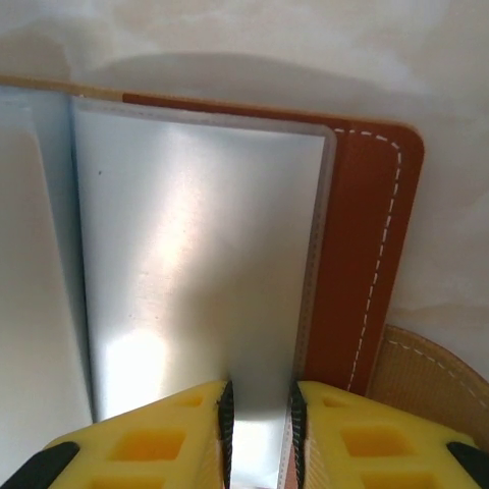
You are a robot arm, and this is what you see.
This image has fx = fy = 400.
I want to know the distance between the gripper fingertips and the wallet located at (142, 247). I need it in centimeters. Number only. 4.5
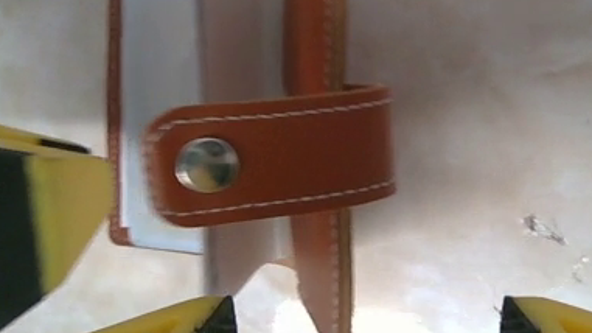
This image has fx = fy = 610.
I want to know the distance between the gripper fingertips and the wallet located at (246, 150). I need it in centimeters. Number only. 5.1
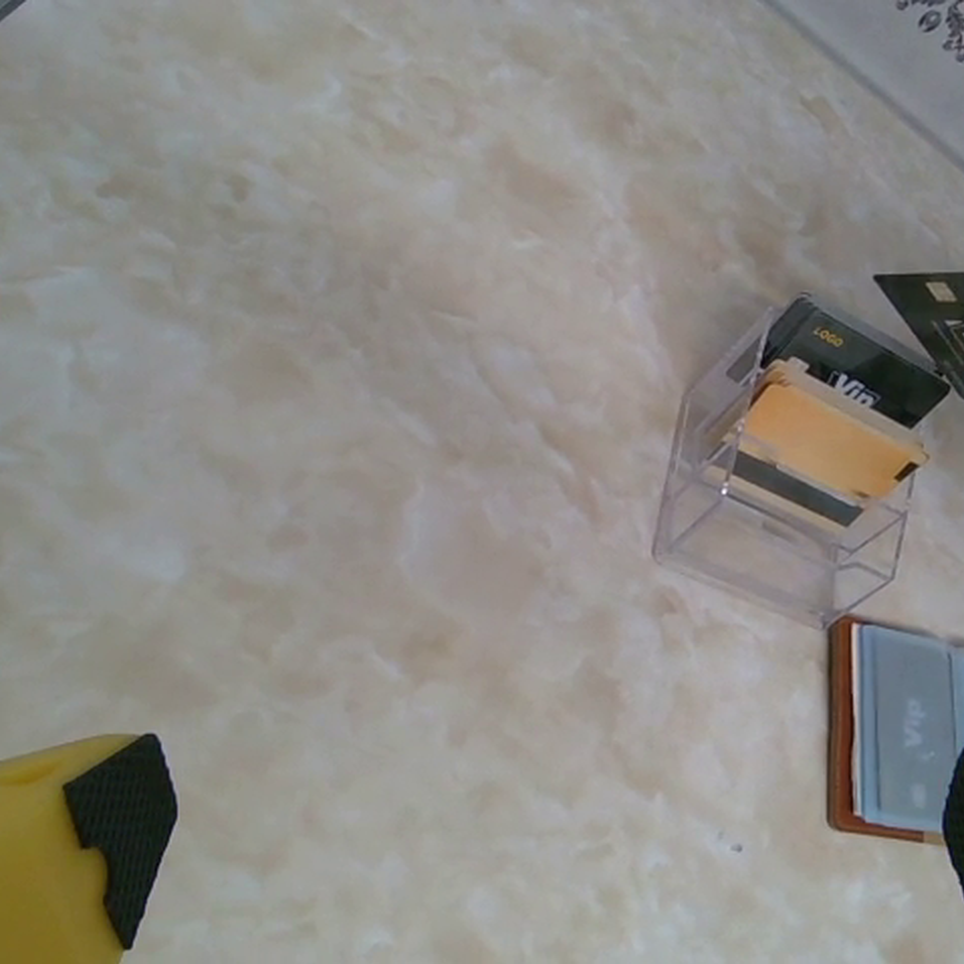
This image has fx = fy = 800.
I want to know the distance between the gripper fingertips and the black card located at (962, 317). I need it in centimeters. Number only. 27.9
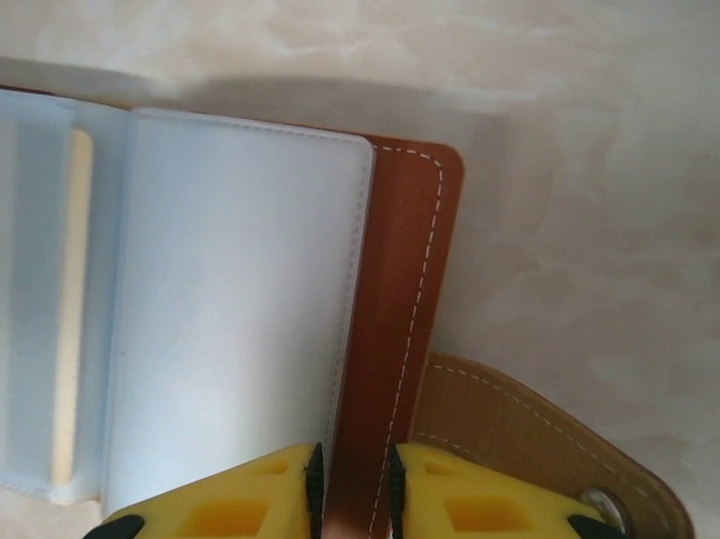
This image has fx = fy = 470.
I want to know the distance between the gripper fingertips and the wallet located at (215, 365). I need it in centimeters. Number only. 3.6
